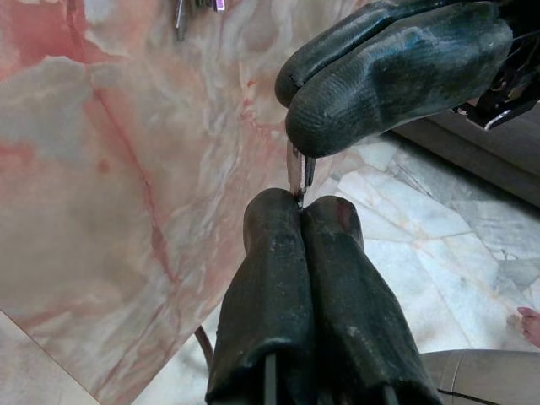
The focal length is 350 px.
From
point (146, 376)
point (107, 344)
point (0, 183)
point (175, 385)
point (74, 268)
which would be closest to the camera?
point (0, 183)

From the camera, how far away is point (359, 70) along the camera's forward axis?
3.18 inches

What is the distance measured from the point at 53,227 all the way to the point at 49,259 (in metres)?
0.027

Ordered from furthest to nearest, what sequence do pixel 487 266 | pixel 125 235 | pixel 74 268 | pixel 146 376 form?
pixel 487 266, pixel 146 376, pixel 125 235, pixel 74 268

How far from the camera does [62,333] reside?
29.7 centimetres

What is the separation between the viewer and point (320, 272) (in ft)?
0.218

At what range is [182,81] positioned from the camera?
0.937 feet

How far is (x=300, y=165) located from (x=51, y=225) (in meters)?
0.212

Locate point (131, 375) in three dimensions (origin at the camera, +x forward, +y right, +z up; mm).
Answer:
(457, -188, -231)

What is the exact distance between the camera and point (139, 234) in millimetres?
331

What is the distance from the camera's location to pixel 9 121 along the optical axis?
184mm

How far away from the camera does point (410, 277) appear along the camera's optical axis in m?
1.075

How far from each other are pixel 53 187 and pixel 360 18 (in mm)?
218

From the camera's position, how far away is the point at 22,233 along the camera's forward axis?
0.220 m

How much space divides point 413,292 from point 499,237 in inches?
18.40

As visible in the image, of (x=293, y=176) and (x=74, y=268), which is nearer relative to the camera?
(x=293, y=176)

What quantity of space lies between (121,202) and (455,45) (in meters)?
0.270

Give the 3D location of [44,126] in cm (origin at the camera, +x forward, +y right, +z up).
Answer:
(20.1, -13.4, 4.5)

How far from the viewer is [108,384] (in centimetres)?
41.0

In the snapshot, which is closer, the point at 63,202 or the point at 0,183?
the point at 0,183

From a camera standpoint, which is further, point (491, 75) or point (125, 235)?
point (125, 235)

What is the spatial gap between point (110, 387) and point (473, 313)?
1.020 meters

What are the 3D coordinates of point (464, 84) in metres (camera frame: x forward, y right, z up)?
(0.091, 0.052, 0.032)
